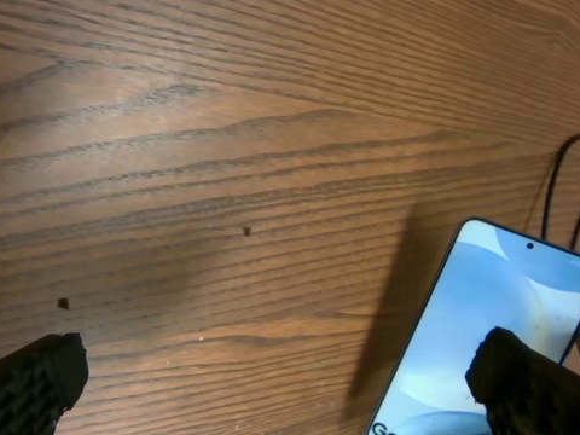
Input: How far is it from the spot at pixel x=421, y=59 over to the spot at pixel x=183, y=276? I need it in centimeters.
Output: 19.2 cm.
Input: what depth is the spot at pixel x=11, y=410 at
I need it in centimeters.
Output: 7.0 cm.
Input: Tell me the distance from the viewpoint to the spot at pixel x=112, y=224. I need it in centimeters.
Output: 16.4 cm.
Input: What's the spatial distance between the spot at pixel x=206, y=272 and the spot at pixel x=125, y=41? I need it in centimeters.
Output: 10.8 cm.
